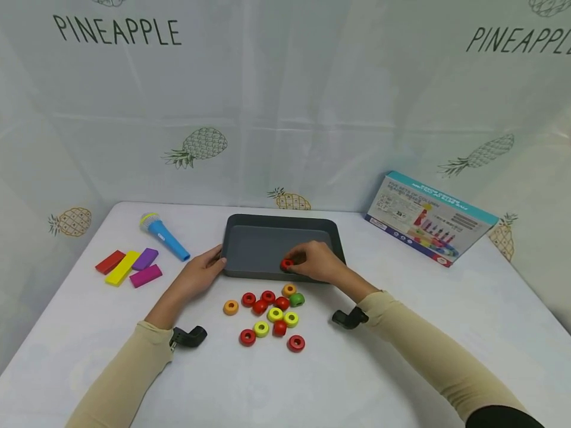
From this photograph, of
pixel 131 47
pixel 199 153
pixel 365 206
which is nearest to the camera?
pixel 131 47

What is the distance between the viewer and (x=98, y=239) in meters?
0.598

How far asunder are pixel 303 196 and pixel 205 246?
11.51 inches

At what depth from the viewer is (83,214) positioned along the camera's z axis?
0.646 m

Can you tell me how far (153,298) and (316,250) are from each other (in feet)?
1.125

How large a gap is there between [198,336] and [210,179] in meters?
0.387

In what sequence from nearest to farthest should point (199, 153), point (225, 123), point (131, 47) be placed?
1. point (131, 47)
2. point (225, 123)
3. point (199, 153)

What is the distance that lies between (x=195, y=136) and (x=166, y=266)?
0.319 metres

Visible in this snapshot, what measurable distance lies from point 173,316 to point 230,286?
136 millimetres

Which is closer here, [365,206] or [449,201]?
[449,201]

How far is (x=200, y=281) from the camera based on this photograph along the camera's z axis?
0.478 meters

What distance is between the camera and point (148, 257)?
57.0 cm

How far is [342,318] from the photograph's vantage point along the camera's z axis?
50.1 centimetres

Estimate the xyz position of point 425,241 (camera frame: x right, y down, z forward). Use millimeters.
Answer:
(320, 70, 674)

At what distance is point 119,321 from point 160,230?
0.758 feet

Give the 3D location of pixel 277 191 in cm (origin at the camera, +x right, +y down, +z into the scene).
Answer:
(-2.1, -6.5, 69.8)

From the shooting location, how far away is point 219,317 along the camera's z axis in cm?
50.2

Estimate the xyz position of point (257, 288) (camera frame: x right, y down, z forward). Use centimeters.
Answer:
(-5.7, 17.1, 55.5)

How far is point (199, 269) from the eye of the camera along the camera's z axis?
49.5cm

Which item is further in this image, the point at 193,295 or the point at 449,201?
the point at 449,201

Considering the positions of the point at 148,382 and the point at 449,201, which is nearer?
the point at 148,382

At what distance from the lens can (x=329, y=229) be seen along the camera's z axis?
28.17 inches

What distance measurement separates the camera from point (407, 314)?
42.9 cm
